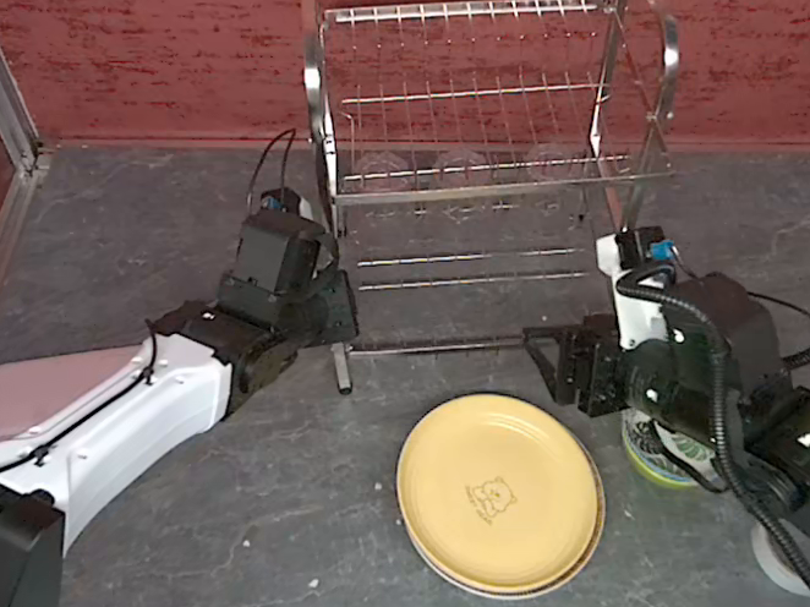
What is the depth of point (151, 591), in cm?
85.8
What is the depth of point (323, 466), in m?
0.939
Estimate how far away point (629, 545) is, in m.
0.886
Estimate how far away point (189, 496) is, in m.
0.917
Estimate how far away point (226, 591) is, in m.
0.860
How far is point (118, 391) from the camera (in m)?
0.554
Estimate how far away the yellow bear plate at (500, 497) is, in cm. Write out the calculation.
Opposite edges: (394, 497), (607, 497)
Actual size ≈ 21.2 cm
Size in pixels = 607 − 394 = 213 px
Focal length ≈ 890 px
Distance = focal length × actual size / size in pixels = 890 × 21.2 / 213 = 88.6 cm
